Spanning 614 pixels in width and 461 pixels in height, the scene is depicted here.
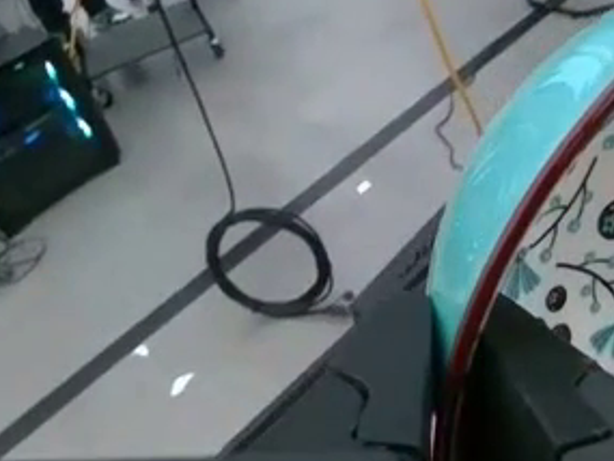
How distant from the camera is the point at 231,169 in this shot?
2179 mm

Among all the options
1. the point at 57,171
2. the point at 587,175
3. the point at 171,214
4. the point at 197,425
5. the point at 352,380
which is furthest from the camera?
the point at 57,171

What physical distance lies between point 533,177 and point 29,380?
1859mm

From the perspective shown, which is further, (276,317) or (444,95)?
(444,95)

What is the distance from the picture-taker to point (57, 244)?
2148 millimetres

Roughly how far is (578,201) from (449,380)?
65mm

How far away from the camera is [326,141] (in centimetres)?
213.6

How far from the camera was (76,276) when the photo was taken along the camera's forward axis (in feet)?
6.60

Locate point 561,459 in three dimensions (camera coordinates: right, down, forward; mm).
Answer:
(21, 19, 58)

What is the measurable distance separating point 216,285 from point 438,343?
68.15 inches

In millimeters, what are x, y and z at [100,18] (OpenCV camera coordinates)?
(-906, -938, 3092)

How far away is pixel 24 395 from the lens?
5.687 ft

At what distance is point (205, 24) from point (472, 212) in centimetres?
289.5

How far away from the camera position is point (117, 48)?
280.5cm

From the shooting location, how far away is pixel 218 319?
1.71m

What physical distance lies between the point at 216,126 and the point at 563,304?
2317 mm

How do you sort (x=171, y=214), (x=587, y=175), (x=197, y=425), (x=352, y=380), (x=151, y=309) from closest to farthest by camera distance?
(x=352, y=380) → (x=587, y=175) → (x=197, y=425) → (x=151, y=309) → (x=171, y=214)

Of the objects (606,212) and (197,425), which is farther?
(197,425)

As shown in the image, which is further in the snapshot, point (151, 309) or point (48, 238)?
point (48, 238)

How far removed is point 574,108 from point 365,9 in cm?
279.0

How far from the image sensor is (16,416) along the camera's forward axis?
5.546 ft

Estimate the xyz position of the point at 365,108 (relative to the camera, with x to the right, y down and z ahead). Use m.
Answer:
(0.188, -0.390, 2.205)

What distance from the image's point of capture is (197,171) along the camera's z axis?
87.61 inches
